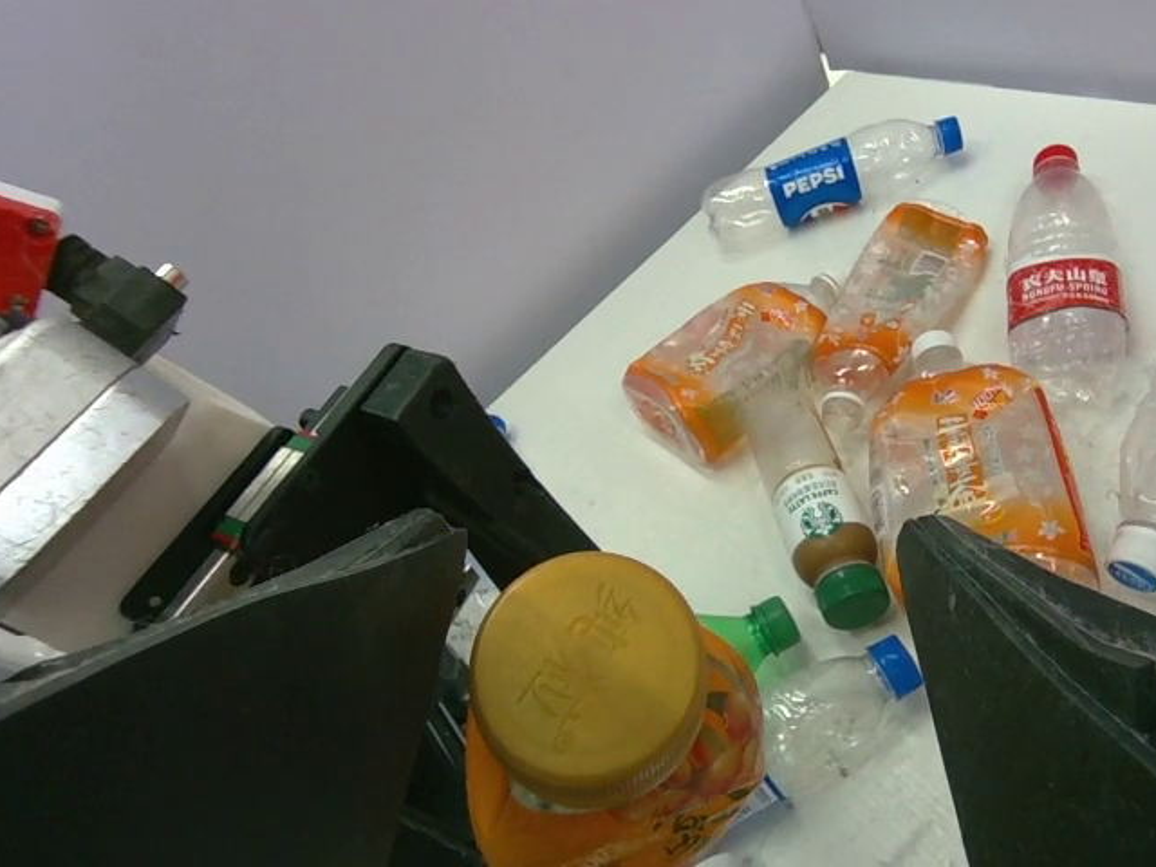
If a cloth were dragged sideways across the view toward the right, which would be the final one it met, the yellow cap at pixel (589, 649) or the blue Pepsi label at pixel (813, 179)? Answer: the blue Pepsi label
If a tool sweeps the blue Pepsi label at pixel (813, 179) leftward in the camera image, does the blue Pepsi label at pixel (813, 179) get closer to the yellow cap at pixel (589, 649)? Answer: yes
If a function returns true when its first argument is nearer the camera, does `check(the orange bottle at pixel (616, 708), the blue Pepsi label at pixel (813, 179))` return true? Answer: yes
